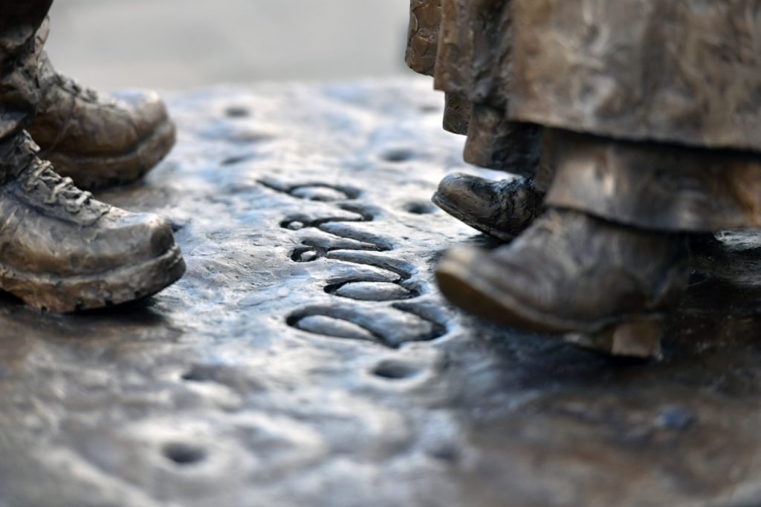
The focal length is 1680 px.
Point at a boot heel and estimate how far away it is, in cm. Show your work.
Pixel: (626, 338)
Edges: (566, 340), (662, 335)
Apparent size = √((662 - 566)² + (340 - 335)²) = 96 px
Actual size ≈ 6.2 cm
Depth = focal length · actual size / apparent size = 1680 · 6.2 / 96 = 108.5 cm
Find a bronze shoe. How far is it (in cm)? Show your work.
Pixel: (568, 275)
Edges: (441, 283), (687, 267)
Apparent size = √((687 - 441)² + (283 - 267)²) = 247 px
Actual size ≈ 15.7 cm
Depth = focal length · actual size / apparent size = 1680 · 15.7 / 247 = 106.8 cm
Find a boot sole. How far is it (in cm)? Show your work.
Pixel: (513, 308)
Edges: (436, 279), (658, 326)
Apparent size = √((658 - 436)² + (326 - 279)²) = 227 px
Actual size ≈ 14.2 cm
Depth = focal length · actual size / apparent size = 1680 · 14.2 / 227 = 105.1 cm
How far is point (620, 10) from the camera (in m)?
1.051
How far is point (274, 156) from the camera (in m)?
1.584
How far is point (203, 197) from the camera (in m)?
1.464
